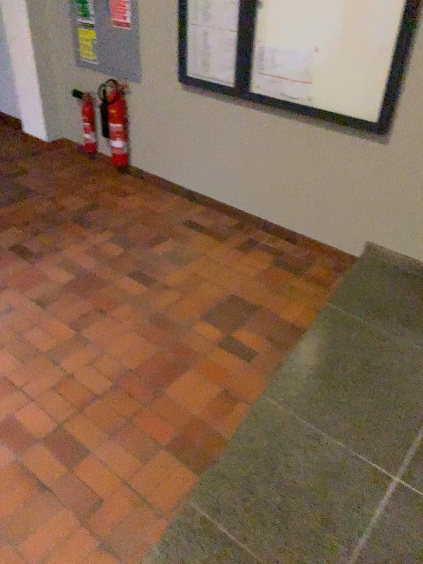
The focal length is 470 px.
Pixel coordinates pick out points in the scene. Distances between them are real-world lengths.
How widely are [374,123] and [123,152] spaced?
2.13 meters

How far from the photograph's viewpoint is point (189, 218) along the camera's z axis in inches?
136

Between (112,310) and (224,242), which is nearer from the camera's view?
(112,310)

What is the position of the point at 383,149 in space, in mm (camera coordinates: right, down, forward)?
(958, -699, 2611)

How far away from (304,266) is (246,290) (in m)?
0.46

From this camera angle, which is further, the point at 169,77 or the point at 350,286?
the point at 169,77

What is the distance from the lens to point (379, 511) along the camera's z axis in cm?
156

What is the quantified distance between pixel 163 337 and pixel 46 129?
2.89 metres

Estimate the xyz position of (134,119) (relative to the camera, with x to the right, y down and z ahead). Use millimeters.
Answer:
(-617, -1270, 3811)

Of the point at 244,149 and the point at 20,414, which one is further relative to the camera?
the point at 244,149

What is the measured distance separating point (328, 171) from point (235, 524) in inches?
82.7

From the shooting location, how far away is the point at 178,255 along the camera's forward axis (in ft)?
10.1

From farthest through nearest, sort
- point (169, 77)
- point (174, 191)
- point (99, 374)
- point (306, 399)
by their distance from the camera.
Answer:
point (174, 191), point (169, 77), point (99, 374), point (306, 399)

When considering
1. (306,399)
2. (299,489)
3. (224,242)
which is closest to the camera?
(299,489)

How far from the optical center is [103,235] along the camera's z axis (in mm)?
3242

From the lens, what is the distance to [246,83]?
118 inches

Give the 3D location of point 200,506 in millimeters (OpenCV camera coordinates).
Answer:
(-33, 759, 1549)

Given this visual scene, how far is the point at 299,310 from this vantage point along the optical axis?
8.65 ft

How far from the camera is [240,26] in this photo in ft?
9.41

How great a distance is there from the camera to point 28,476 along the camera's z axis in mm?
1793

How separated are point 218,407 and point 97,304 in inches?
38.1

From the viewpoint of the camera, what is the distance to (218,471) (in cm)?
166

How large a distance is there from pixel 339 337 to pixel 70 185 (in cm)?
261
